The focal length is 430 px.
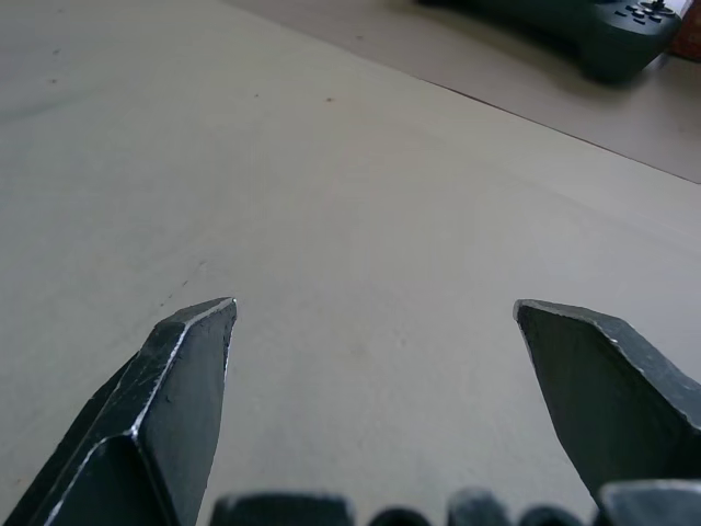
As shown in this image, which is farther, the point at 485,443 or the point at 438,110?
the point at 438,110

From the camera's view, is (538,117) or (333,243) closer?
(333,243)

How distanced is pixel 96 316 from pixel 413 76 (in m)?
0.234

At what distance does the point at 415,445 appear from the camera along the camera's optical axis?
128 mm

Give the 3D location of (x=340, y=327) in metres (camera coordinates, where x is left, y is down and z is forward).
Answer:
(0.004, 0.024, 0.152)

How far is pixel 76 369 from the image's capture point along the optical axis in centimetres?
13.5

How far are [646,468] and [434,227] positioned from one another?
0.440 feet

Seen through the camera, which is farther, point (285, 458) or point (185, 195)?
point (185, 195)

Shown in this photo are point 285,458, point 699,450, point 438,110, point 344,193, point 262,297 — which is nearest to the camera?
point 699,450

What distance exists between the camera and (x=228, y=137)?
21.8 cm

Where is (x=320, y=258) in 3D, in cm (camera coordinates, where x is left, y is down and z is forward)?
(1.2, -0.1, 17.2)

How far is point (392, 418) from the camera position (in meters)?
0.133

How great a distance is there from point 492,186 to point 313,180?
3.44 inches

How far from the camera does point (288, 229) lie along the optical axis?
0.592ft

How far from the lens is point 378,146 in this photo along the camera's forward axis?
225mm

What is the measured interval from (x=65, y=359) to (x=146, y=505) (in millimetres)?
97

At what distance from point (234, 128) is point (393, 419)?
16.6 centimetres

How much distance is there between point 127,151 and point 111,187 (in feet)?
0.086

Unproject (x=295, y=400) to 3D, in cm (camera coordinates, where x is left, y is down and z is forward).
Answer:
(1.7, 4.4, 13.3)

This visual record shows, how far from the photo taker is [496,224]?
0.632ft

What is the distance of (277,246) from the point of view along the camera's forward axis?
0.174m

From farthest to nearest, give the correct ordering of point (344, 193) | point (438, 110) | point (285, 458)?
point (438, 110), point (344, 193), point (285, 458)

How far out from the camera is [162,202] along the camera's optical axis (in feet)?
0.607
